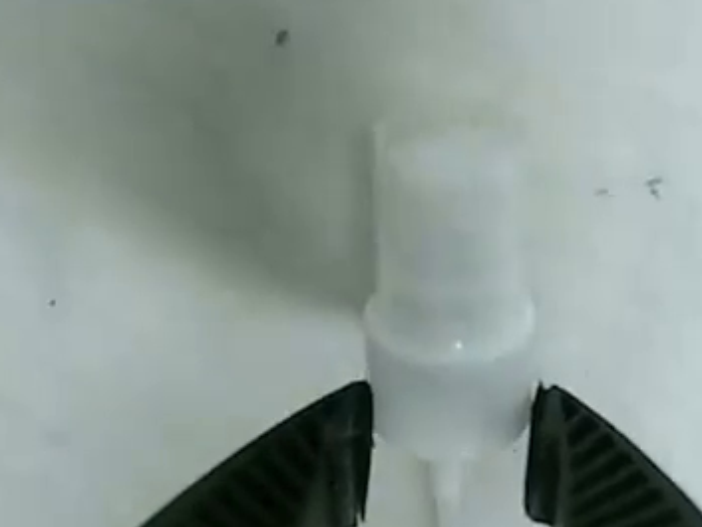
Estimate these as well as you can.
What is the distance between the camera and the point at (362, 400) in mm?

129 mm.

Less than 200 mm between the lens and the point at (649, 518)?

Yes.

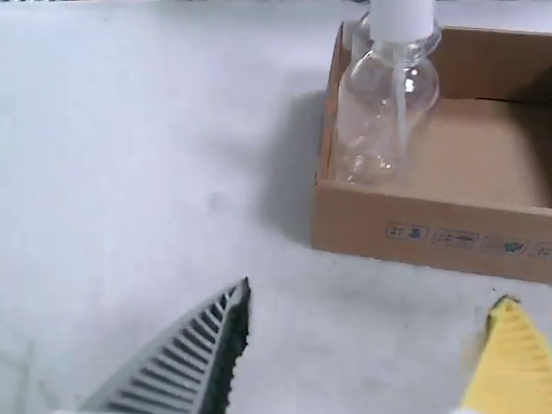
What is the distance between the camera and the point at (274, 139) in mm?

293 mm.

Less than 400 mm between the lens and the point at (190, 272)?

Yes.

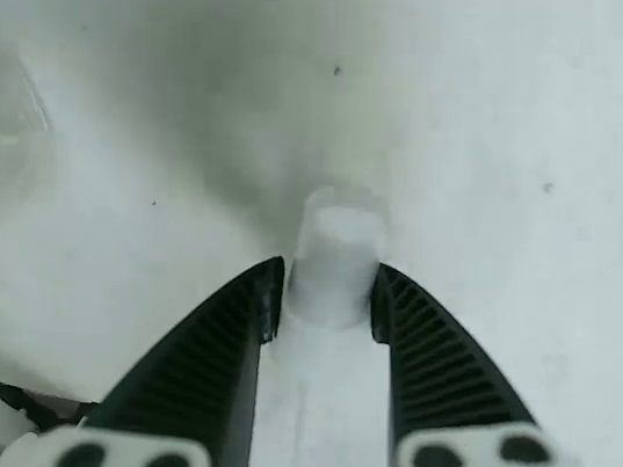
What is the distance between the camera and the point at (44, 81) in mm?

128 mm.

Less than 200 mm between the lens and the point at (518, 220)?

Yes.

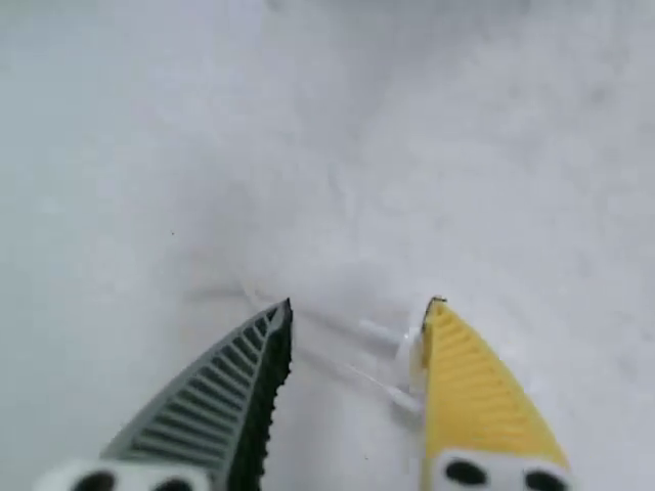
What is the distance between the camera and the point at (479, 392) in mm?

102 mm.

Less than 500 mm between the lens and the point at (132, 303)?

Yes.

